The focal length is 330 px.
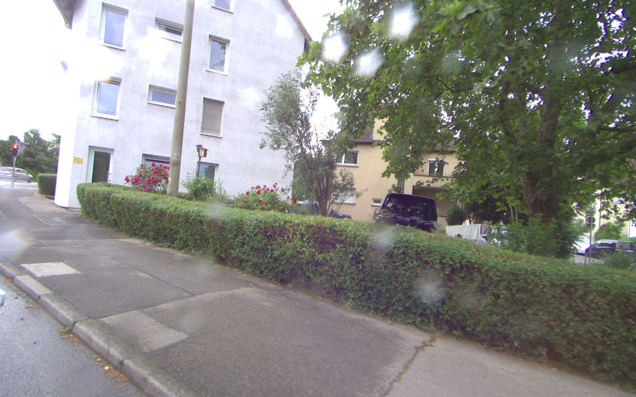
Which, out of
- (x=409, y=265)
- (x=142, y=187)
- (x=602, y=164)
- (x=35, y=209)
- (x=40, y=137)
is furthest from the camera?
(x=40, y=137)

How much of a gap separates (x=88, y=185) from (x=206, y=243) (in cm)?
687

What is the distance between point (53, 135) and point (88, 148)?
2215 cm

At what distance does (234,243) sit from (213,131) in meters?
10.4

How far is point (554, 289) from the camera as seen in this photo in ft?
10.4

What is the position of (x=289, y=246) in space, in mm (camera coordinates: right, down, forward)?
(-437, 712, 5055)

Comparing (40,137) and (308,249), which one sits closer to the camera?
(308,249)

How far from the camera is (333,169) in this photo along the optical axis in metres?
7.97

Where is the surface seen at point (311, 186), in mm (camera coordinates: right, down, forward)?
(-131, -252, 7314)

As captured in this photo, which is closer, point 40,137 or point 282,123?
point 282,123

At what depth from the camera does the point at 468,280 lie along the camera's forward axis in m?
3.77

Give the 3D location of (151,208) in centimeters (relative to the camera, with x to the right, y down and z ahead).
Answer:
(-371, 22, 746)

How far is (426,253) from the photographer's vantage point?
377cm

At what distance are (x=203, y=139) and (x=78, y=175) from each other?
4.78 m

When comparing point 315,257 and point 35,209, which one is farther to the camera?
point 35,209

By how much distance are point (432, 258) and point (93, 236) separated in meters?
7.76

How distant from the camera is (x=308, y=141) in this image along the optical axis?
794 centimetres

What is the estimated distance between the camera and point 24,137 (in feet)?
209

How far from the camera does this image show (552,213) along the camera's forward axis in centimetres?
807

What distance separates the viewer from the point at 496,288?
3.48 meters

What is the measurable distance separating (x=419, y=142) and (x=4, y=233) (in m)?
9.49

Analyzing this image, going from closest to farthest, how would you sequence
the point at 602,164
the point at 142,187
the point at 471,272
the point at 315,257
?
the point at 471,272 < the point at 315,257 < the point at 602,164 < the point at 142,187

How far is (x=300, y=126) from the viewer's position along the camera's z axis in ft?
23.2
